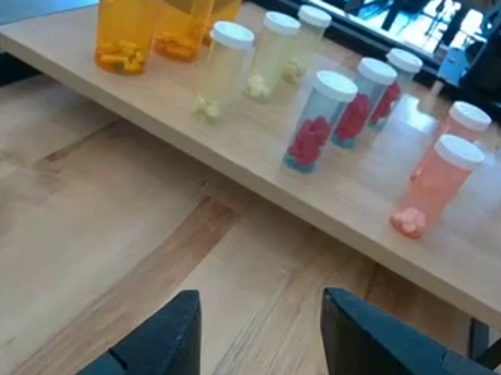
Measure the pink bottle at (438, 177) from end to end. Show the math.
True span ≈ 6.3 cm
Endpoints: (398, 229), (467, 141)
Span in the image = √((467 − 398)² + (229 − 141)²) = 112 px
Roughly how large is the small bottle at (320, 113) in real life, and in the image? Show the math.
True span ≈ 6.3 cm
Endpoints: (293, 168), (340, 75)
Span in the image = √((340 − 293)² + (168 − 75)²) = 104 px
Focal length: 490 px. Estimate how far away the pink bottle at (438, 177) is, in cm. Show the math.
Distance = focal length × true span ÷ span in the image = 490 × 6.3 ÷ 112 = 27.6 cm
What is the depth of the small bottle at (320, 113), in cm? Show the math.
Distance = focal length × true span ÷ span in the image = 490 × 6.3 ÷ 104 = 29.7 cm
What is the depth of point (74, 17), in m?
0.379
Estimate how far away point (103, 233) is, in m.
0.279
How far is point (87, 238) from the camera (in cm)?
27.4
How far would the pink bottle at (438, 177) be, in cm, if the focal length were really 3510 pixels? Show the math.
Distance = focal length × true span ÷ span in the image = 3510 × 6.3 ÷ 112 = 197.4 cm
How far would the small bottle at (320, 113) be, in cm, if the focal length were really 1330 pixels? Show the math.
Distance = focal length × true span ÷ span in the image = 1330 × 6.3 ÷ 104 = 80.6 cm
